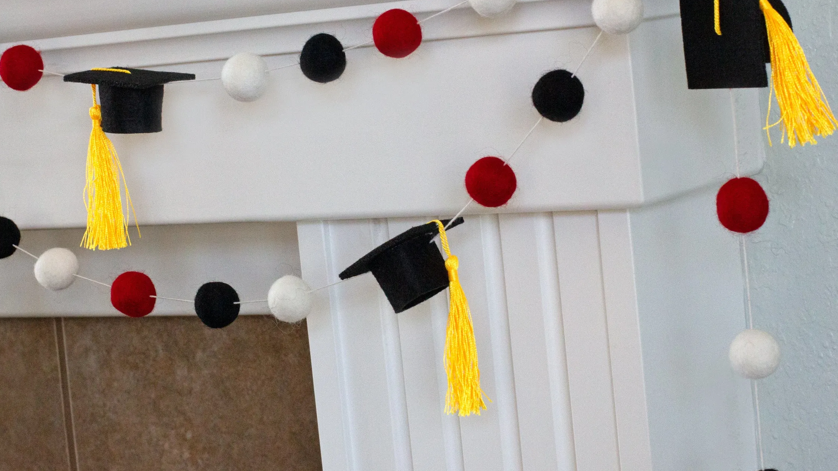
**Question:** What's the camera depth reading for the yellow tassel cord at <459, 345>?
**Answer:** Depth: 639 mm.

**Question:** Planning a pinch grasp on the yellow tassel cord at <459, 345>: how wide is it?
**Answer:** Looks like 15 mm.

**Question:** the depth at the graduation cap ornament at <421, 283>?
**Answer:** Its depth is about 631 mm.

**Question:** How much does the graduation cap ornament at <421, 283> measure along its longest side?
**Answer:** I'd put the graduation cap ornament at <421, 283> at 90 mm.

